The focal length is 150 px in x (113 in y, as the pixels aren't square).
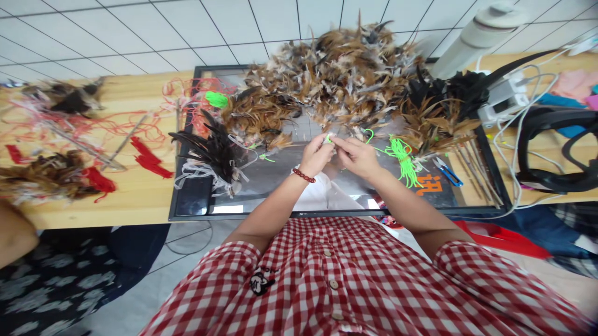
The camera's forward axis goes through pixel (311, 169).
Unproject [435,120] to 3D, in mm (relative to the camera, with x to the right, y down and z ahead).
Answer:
(280, -147, 334)

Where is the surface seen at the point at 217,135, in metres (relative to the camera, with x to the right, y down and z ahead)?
(-0.225, -0.107, 0.354)

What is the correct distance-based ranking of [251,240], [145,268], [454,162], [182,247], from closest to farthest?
[251,240] → [454,162] → [145,268] → [182,247]

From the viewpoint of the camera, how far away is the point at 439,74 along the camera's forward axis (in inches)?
16.33

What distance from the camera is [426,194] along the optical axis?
14.14 inches

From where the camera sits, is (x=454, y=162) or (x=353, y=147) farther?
(x=454, y=162)

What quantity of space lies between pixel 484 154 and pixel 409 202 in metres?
0.295

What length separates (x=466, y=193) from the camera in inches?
14.43

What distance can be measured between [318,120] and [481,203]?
48.9 cm

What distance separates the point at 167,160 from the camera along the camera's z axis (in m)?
0.403

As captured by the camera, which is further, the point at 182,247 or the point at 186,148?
the point at 182,247

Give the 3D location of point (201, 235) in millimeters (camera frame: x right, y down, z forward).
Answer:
(-862, 686, 1160)

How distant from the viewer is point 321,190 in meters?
0.520

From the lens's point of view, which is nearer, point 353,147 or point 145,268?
point 353,147

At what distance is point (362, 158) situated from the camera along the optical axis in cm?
28.0

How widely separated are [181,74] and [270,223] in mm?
624

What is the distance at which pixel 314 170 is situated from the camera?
0.947ft

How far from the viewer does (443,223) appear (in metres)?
0.269

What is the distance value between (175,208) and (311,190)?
35.4 centimetres

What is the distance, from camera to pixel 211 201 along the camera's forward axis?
0.368 metres

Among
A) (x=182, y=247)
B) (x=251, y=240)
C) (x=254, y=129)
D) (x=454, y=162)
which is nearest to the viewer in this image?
(x=251, y=240)

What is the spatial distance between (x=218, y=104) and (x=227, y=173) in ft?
0.820

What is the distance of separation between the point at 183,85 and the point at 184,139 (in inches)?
10.62
